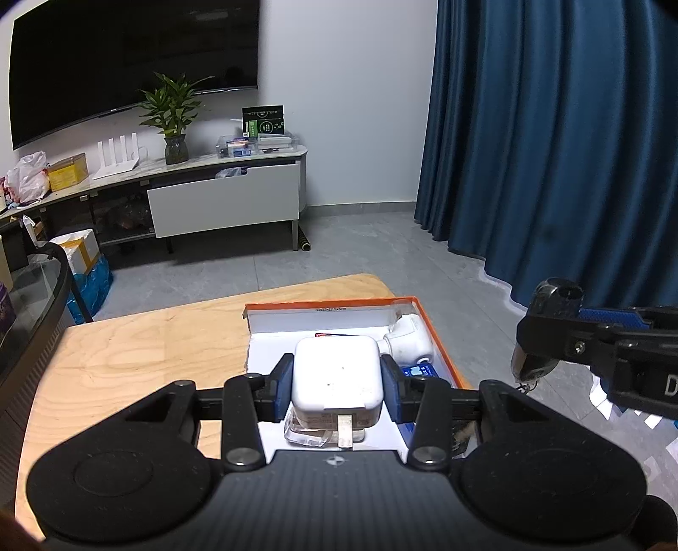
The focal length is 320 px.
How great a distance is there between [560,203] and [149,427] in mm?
1199

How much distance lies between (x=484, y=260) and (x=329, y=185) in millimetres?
908

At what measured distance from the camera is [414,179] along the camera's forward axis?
5.805ft

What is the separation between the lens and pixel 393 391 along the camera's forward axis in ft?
0.371

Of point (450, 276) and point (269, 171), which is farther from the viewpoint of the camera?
point (450, 276)

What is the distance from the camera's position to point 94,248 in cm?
102.1

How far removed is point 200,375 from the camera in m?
0.351

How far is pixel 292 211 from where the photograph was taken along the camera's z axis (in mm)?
1249

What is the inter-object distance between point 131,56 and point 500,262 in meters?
1.918

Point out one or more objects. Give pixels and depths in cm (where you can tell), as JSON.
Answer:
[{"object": "wooden table", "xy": [140, 352], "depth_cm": 37.3}, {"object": "orange-rimmed box", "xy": [440, 339]}]

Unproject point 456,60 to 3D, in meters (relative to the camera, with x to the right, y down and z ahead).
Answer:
(0.551, -1.062, 1.114)

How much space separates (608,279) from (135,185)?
1.785 meters

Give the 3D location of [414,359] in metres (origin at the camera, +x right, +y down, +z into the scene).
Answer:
(0.086, 0.080, 0.346)

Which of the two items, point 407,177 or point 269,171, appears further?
point 407,177

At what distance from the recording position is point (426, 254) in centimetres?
147.4

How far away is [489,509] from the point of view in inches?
1.53

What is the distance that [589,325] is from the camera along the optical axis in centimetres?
8.6

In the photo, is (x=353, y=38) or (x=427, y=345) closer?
(x=427, y=345)
